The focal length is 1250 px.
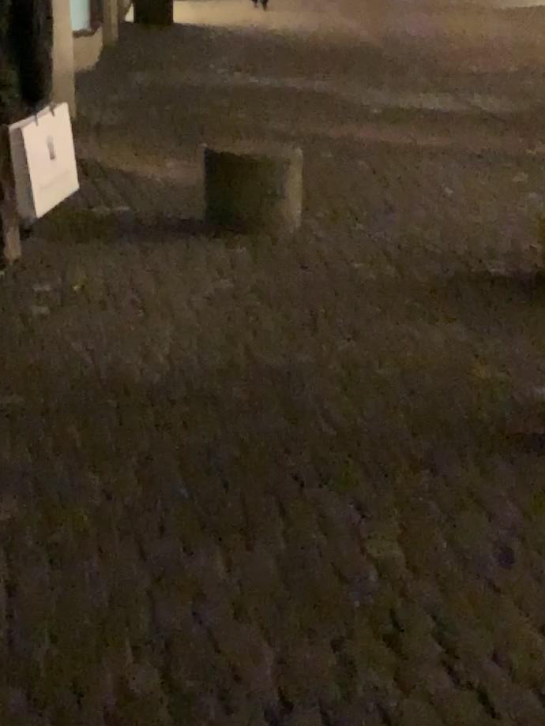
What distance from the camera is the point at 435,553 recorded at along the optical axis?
9.34 ft

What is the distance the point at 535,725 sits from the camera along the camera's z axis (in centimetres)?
223

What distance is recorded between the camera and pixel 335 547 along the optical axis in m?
2.86

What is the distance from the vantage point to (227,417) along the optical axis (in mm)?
3645

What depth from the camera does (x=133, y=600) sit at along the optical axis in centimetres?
261

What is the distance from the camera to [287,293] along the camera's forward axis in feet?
16.3

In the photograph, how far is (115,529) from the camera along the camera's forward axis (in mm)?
2927

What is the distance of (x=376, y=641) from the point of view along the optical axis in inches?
97.4
